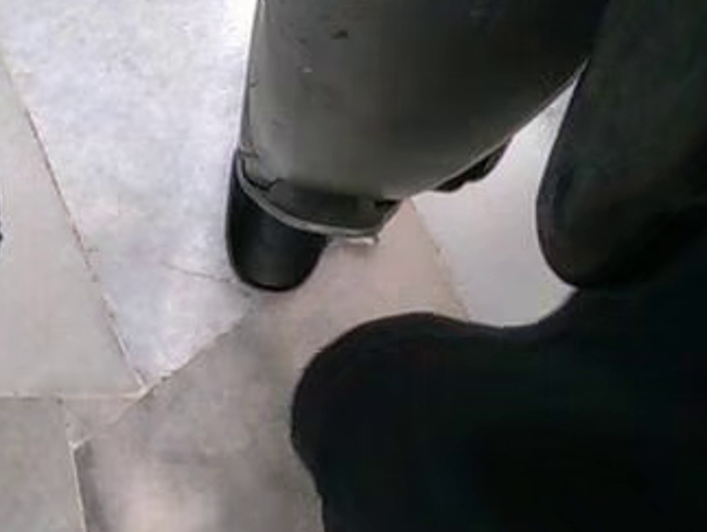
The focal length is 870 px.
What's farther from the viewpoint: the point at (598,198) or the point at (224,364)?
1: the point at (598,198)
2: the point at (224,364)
2
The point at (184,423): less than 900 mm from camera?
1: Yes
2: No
1
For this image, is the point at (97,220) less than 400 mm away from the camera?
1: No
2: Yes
1
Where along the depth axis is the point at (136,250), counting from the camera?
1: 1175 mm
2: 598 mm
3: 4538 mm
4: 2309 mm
2
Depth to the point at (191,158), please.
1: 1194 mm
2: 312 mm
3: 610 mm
3
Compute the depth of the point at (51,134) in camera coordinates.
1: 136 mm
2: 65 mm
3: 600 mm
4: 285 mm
3
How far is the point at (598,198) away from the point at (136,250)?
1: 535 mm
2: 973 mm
1
